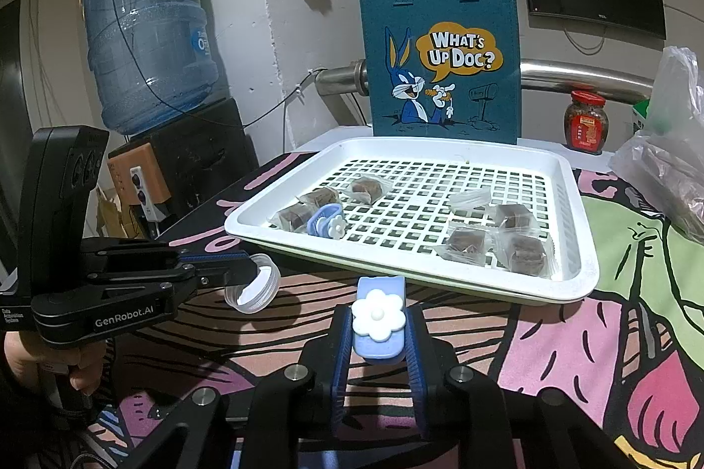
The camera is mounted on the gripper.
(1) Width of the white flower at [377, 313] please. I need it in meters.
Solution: Maybe 0.020 meters.
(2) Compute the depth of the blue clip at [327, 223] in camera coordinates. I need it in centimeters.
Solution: 25.6 centimeters, roughly.
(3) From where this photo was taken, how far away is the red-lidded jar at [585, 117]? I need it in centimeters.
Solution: About 39.2 centimeters from the camera.
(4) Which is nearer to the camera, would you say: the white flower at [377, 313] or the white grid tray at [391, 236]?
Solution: The white flower sits closer.
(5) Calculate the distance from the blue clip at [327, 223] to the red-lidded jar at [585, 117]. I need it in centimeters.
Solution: Approximately 44.9 centimeters.
